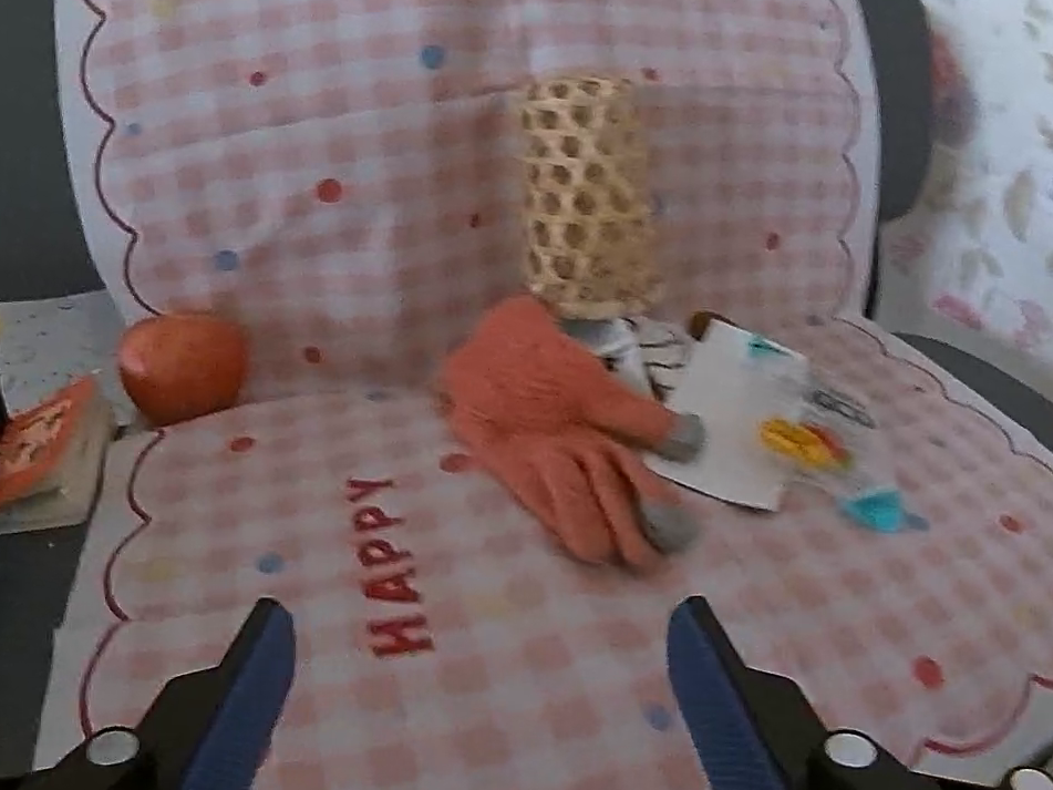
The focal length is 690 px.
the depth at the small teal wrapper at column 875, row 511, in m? approximately 0.305 metres
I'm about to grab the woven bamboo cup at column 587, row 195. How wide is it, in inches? approximately 2.9 inches
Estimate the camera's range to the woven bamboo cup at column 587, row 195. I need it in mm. approximately 349 millimetres
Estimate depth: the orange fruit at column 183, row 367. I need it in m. approximately 0.373 metres
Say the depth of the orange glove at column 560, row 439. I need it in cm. approximately 31.5 centimetres
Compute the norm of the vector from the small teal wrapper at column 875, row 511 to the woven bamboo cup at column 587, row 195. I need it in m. approximately 0.225 metres
